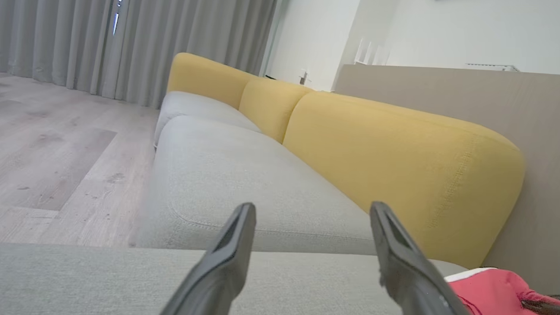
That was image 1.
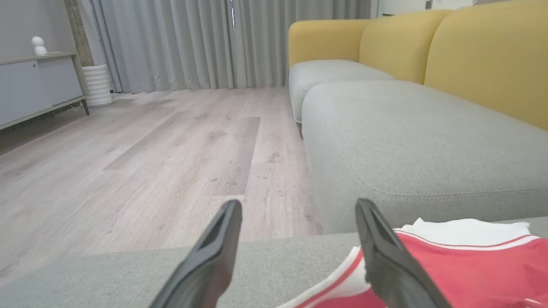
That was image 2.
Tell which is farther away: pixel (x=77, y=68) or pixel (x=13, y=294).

pixel (x=77, y=68)

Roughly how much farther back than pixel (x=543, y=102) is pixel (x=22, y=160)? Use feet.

3

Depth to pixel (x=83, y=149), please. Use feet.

6

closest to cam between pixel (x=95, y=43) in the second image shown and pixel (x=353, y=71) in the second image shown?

pixel (x=353, y=71) in the second image shown

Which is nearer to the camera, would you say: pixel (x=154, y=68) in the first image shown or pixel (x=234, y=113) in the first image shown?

pixel (x=234, y=113) in the first image shown

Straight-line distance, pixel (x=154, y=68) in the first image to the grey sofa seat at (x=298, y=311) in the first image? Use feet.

11

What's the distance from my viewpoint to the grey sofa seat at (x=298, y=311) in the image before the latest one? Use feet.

1

